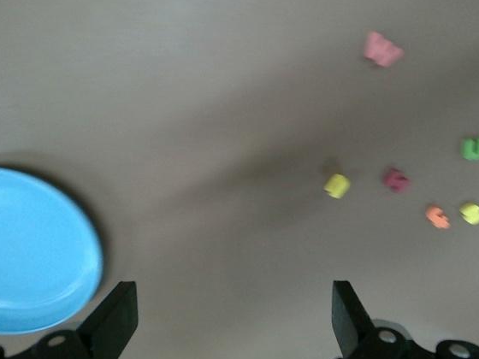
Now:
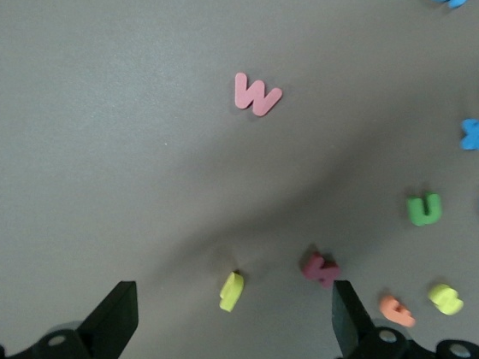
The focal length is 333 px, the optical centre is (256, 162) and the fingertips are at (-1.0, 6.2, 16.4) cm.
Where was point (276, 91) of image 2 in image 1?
[399, 50]
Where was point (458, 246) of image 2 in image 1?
out of view
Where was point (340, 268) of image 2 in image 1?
[407, 181]
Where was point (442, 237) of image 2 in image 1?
out of view
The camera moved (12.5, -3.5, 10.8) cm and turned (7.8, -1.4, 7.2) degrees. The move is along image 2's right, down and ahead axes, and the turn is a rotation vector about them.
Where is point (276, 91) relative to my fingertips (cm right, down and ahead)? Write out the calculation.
In image 1: (399, 50)
Lens distortion: small
Without the rotation = (399, 50) rotated by (-7.8, 1.4, -7.2) degrees = (391, 81)
Shift in x = 391 - 276 = 115 px
Pixels from centre = 391 - 256 = 135 px
Depth = (focal length * move right - pixels from centre * move ahead) / shift = (333 * 12.5 - 135 * 10.8) / 115 = (4162.5 - 1458) / 115 = 2704.5 / 115 = 23.5 cm
Right of the camera = (x - centre x) * depth / focal length = (276 - 256) * 23.5 / 333 = 1.4 cm
Down from the camera = (y - centre y) * depth / focal length = (91 - 162) * 23.5 / 333 = -5.0 cm
From the fingertips = (right, down, depth) - fingertips = (1.4, -5.0, 23.5) - (-1.0, 6.2, 16.4) = (2.4, -11.2, 7.1) cm
Is that point where the fingertips would close? no
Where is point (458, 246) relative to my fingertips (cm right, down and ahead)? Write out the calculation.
In image 1: out of view, so can't triangulate
Depth ≈ 28.5 cm
Right of the camera ≈ 17.5 cm
Down from the camera ≈ 7.3 cm
From the fingertips = (right, down, depth) - fingertips = (17.5, 7.3, 28.5) - (-1.0, 6.2, 16.4) = (18.5, 1.1, 12.1) cm
Is that point where the fingertips would close? no
